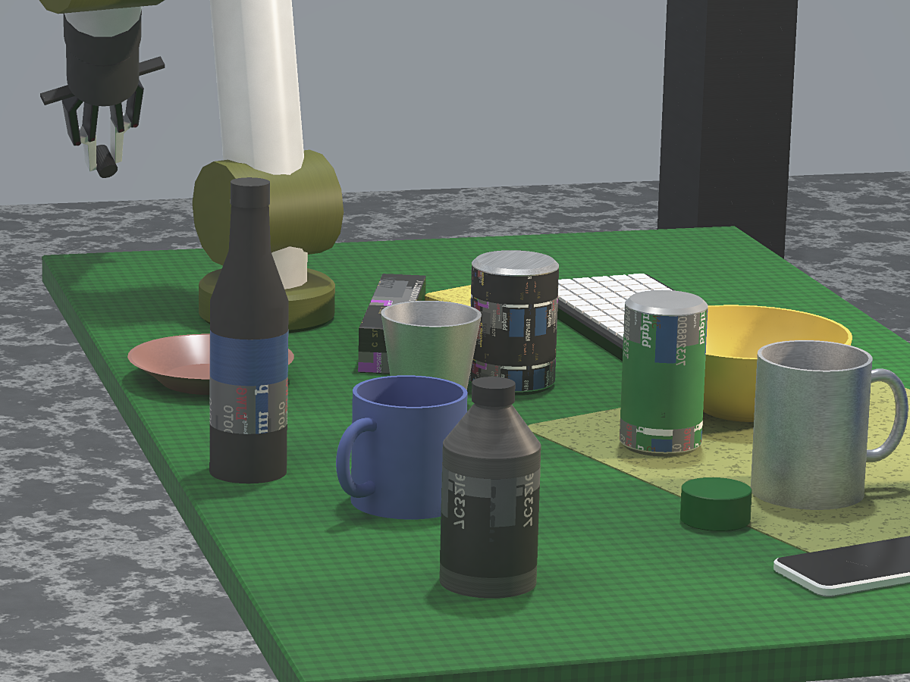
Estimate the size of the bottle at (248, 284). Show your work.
True size ≈ 23.6 cm
Edges: (247, 483), (250, 177)
Size in pixels = √((250 - 247)² + (483 - 177)²) = 306 px
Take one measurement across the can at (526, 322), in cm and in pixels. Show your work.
True size ≈ 6.6 cm
Edges: (480, 321), (557, 323)
Size in pixels = √((557 - 480)² + (323 - 321)²) = 77 px
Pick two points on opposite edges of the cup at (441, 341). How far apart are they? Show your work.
True size ≈ 7.6 cm
Edges: (384, 331), (474, 348)
Size in pixels = √((474 - 384)² + (348 - 331)²) = 92 px
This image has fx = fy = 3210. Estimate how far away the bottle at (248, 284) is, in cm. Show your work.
Depth = focal length · true size / size in pixels = 3210 · 23.6 / 306 = 247.6 cm
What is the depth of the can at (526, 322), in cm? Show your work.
Depth = focal length · true size / size in pixels = 3210 · 6.6 / 77 = 275.1 cm
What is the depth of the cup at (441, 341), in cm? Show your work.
Depth = focal length · true size / size in pixels = 3210 · 7.6 / 92 = 265.2 cm
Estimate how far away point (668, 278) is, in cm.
311.3
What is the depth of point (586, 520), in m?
2.402
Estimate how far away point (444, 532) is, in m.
2.246
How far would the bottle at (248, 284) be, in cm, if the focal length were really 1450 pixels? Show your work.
Depth = focal length · true size / size in pixels = 1450 · 23.6 / 306 = 111.8 cm
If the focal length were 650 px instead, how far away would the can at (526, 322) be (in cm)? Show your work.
Depth = focal length · true size / size in pixels = 650 · 6.6 / 77 = 55.7 cm
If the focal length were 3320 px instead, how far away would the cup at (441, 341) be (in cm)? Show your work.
Depth = focal length · true size / size in pixels = 3320 · 7.6 / 92 = 274.3 cm
